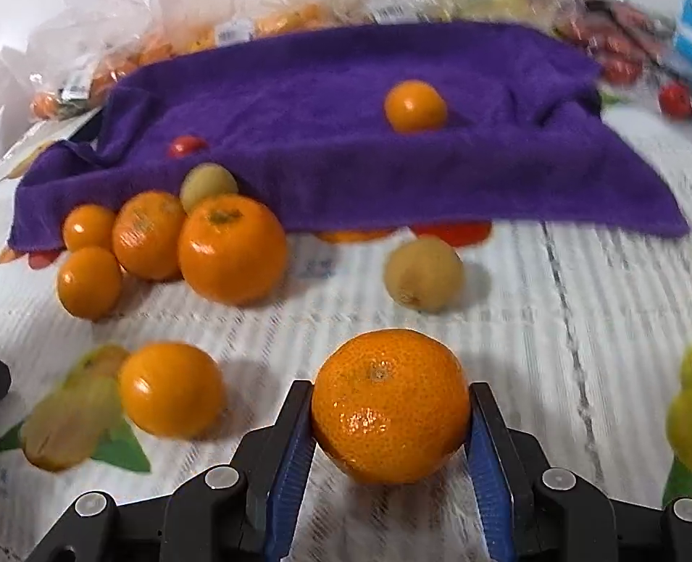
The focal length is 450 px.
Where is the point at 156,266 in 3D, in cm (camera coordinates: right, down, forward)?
(-8.4, -0.6, 18.4)

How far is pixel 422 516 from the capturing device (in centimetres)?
10.8

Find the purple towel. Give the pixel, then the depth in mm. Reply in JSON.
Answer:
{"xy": [353, 151], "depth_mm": 180}

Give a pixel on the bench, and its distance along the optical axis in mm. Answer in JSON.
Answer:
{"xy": [600, 339], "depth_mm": 139}

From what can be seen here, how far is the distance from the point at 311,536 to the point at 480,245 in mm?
130

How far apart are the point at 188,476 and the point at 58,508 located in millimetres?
59

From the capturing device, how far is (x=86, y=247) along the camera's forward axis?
183mm

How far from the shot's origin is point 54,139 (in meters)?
0.382

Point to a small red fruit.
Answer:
[187,145]

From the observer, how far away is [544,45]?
0.268 metres

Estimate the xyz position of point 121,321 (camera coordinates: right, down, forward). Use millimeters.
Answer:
(-103, 18, 184)

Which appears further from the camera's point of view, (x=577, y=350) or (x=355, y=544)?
(x=577, y=350)

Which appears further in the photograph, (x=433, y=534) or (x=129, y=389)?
(x=129, y=389)

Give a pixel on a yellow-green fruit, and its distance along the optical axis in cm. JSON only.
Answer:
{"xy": [424, 274], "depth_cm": 14.8}

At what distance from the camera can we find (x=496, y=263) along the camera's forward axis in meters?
0.172

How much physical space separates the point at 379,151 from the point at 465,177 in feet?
0.122

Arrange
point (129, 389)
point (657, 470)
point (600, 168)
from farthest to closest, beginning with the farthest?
1. point (600, 168)
2. point (129, 389)
3. point (657, 470)

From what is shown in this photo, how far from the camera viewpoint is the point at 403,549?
10.2 cm

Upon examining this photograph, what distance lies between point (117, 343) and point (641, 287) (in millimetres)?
220

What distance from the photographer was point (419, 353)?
10.5cm

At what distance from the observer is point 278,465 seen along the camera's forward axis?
0.263 feet
